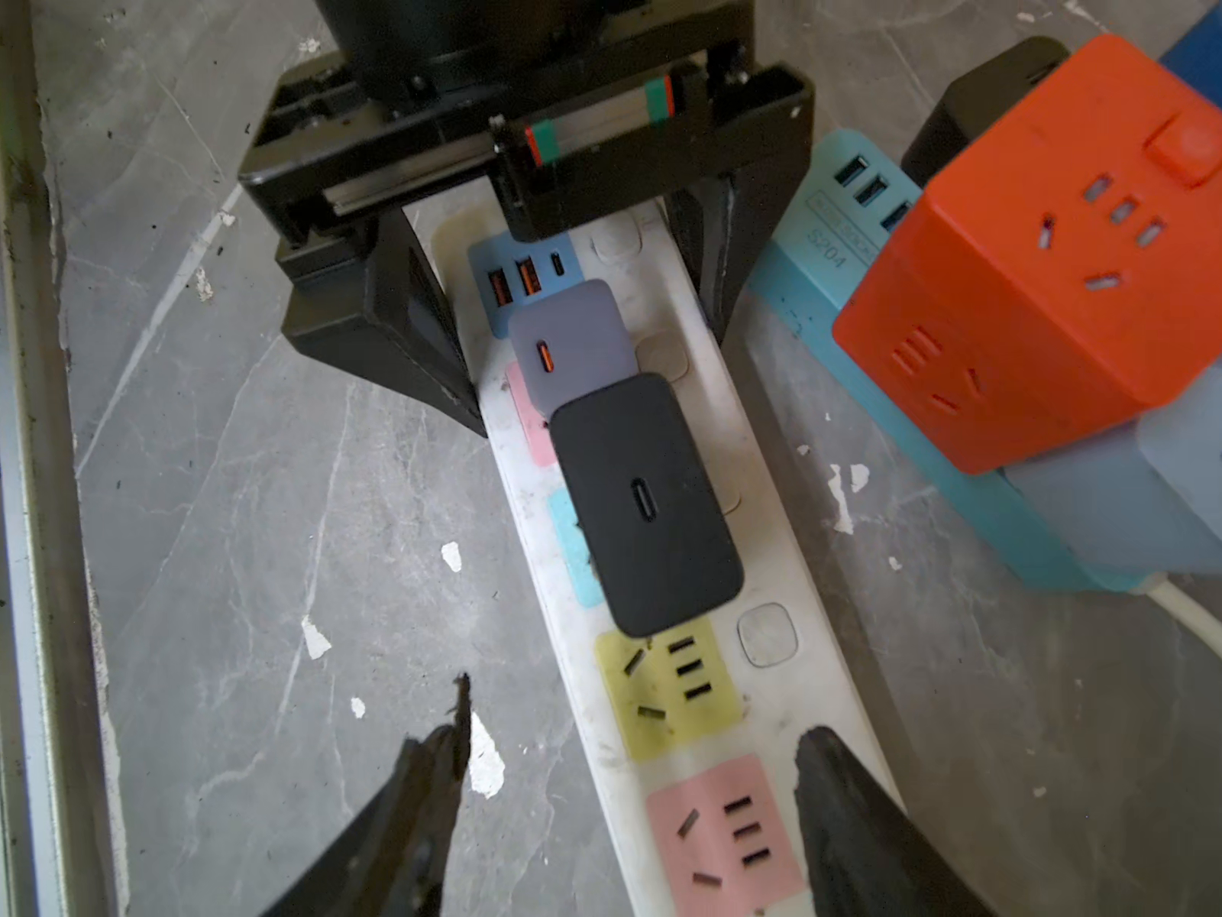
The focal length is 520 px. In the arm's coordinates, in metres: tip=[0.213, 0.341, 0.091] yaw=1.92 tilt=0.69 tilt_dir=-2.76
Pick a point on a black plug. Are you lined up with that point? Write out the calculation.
Black plug: at (649, 505)
Spot straight below the gripper: (628, 698)
Error right in the image ≈ 0.005 m
Error up in the image ≈ 0.044 m
Image right, in the arm's axes = (cos(yaw), sin(yaw)) = (cos(1.92), sin(1.92)) = (-0.342, 0.940)
Image up, in the arm's axes = (-sin(yaw), cos(yaw)) = (-0.940, -0.342)
Move = error right · image right + error up · image up = 0.005 · (-0.342, 0.940) + 0.044 · (-0.940, -0.342) = (-0.043, -0.010) m
Goal = tip + move = (0.213, 0.341) + (-0.043, -0.010) = (0.170, 0.331) m
Length of the move = √((-0.043)² + (-0.010)²) = 0.044 m
Lined up (within 0.02 m)? 0.044 ≥ 0.02, so no
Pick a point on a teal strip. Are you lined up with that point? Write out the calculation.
Teal strip: at (819, 246)
Spot straight below the gripper: (628, 698)
Error right in the image ≈ 0.062 m
Error up in the image ≈ 0.131 m
Image right, in the arm's axes = (cos(yaw), sin(yaw)) = (cos(1.92), sin(1.92)) = (-0.342, 0.940)
Image up, in the arm's axes = (-sin(yaw), cos(yaw)) = (-0.940, -0.342)
Move = error right · image right + error up · image up = 0.062 · (-0.342, 0.940) + 0.131 · (-0.940, -0.342) = (-0.144, 0.013) m
Goal = tip + move = (0.213, 0.341) + (-0.144, 0.013) = (0.069, 0.354) m
Length of the move = √((-0.144)² + 0.013²) = 0.145 m
Lined up (within 0.02 m)? 0.145 ≥ 0.02, so no
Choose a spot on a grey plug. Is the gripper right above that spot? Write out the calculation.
Grey plug: at (573, 345)
Spot straight below the gripper: (628, 698)
Error right in the image ≈ -0.013 m
Error up in the image ≈ 0.084 m
Image right, in the arm's axes = (cos(yaw), sin(yaw)) = (cos(1.92), sin(1.92)) = (-0.342, 0.940)
Image up, in the arm's axes = (-sin(yaw), cos(yaw)) = (-0.940, -0.342)
Move = error right · image right + error up · image up = -0.013 · (-0.342, 0.940) + 0.084 · (-0.940, -0.342) = (-0.075, -0.041) m
Goal = tip + move = (0.213, 0.341) + (-0.075, -0.041) = (0.138, 0.300) m
Length of the move = √((-0.075)² + (-0.041)²) = 0.085 m
Lined up (within 0.02 m)? 0.085 ≥ 0.02, so no
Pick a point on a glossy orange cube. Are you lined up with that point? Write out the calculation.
Glossy orange cube: at (1066, 262)
Spot straight below the gripper: (628, 698)
Error right in the image ≈ 0.086 m
Error up in the image ≈ 0.086 m
Image right, in the arm's axes = (cos(yaw), sin(yaw)) = (cos(1.92), sin(1.92)) = (-0.342, 0.940)
Image up, in the arm's axes = (-sin(yaw), cos(yaw)) = (-0.940, -0.342)
Move = error right · image right + error up · image up = 0.086 · (-0.342, 0.940) + 0.086 · (-0.940, -0.342) = (-0.110, 0.051) m
Goal = tip + move = (0.213, 0.341) + (-0.110, 0.051) = (0.103, 0.392) m
Length of the move = √((-0.110)² + 0.051²) = 0.121 m
Lined up (within 0.02 m)? 0.121 ≥ 0.02, so no
